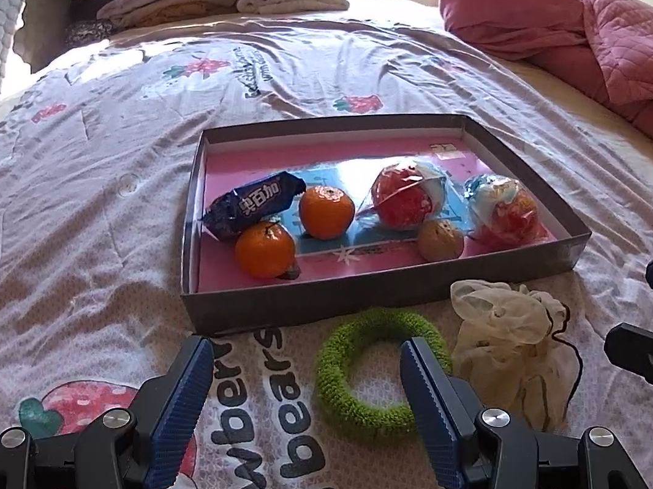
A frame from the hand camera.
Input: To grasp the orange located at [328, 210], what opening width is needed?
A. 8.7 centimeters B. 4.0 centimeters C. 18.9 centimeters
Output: B. 4.0 centimeters
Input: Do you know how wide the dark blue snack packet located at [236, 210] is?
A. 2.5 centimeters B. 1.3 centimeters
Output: A. 2.5 centimeters
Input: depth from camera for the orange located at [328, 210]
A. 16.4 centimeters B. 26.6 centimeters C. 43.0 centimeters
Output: B. 26.6 centimeters
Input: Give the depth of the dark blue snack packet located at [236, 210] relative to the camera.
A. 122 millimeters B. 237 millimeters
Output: B. 237 millimeters
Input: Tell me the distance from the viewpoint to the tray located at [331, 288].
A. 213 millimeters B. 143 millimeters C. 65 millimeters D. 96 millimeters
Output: A. 213 millimeters
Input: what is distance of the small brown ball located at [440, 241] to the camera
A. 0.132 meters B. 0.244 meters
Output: B. 0.244 meters
